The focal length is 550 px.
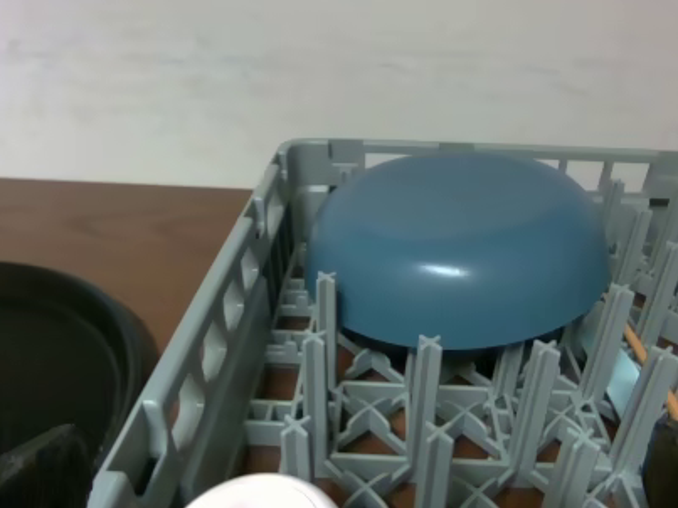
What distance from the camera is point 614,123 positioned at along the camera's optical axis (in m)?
0.547

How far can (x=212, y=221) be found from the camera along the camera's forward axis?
56.4cm

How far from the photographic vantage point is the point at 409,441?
0.913ft

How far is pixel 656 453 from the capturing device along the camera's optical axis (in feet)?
0.273

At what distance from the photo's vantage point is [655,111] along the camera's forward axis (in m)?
0.537

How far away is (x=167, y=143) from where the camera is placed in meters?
0.619

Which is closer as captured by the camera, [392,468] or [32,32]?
[392,468]

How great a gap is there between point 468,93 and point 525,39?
0.072 m

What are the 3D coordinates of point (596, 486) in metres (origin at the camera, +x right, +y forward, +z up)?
(0.132, 0.268, -0.120)

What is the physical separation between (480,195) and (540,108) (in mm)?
272

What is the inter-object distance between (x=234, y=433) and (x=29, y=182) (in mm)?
508

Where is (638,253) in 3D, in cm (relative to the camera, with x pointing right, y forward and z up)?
(25.9, 45.7, 0.1)

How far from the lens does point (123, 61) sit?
1.907ft

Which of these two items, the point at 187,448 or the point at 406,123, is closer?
the point at 187,448

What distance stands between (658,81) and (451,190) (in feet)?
1.083

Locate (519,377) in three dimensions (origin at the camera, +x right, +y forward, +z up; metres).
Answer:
(0.106, 0.312, -0.072)

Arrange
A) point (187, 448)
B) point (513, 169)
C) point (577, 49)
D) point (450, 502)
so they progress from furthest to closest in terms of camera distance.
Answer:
point (577, 49) > point (513, 169) > point (450, 502) > point (187, 448)

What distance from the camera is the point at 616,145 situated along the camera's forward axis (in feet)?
1.827

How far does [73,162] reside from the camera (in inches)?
25.34

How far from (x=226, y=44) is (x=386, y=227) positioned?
346mm

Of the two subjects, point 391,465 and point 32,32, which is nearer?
point 391,465

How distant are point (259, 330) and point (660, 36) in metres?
0.466

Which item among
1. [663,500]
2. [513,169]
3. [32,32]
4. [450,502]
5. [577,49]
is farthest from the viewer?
[32,32]
